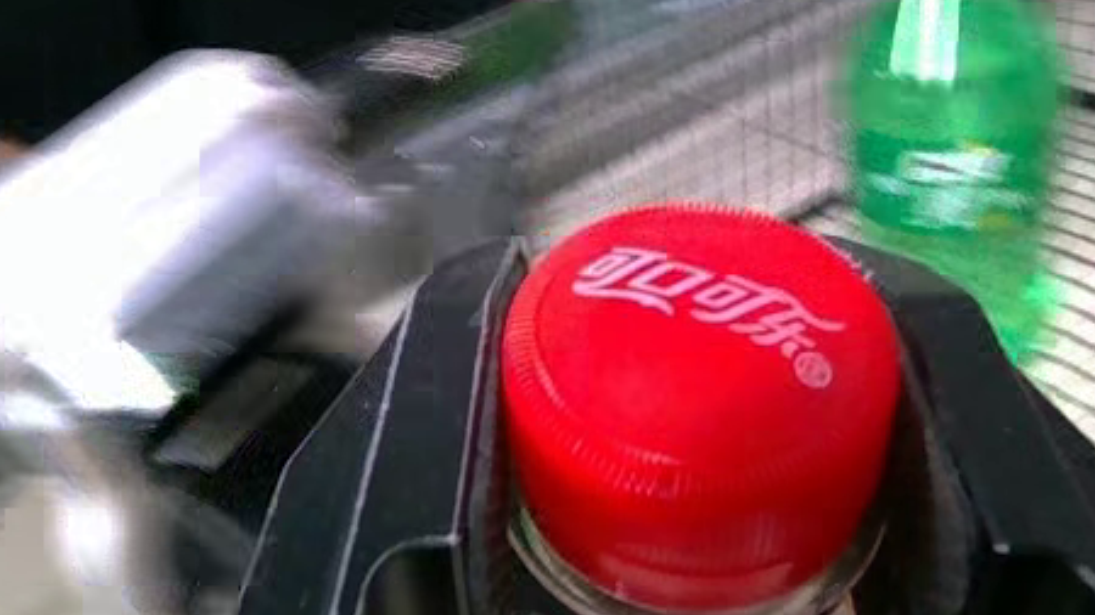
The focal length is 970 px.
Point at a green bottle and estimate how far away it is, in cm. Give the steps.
Pixel: (955, 66)
Opposite edges: (844, 103), (1056, 111)
Span in pixels = √((1056 − 844)² + (111 − 103)²) = 212 px
Actual span ≈ 5.5 cm
Distance from the camera = focal length × actual span / span in pixels = 970 × 5.5 / 212 = 25.2 cm
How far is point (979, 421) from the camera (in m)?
0.07
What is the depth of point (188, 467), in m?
0.13
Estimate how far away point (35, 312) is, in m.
0.10
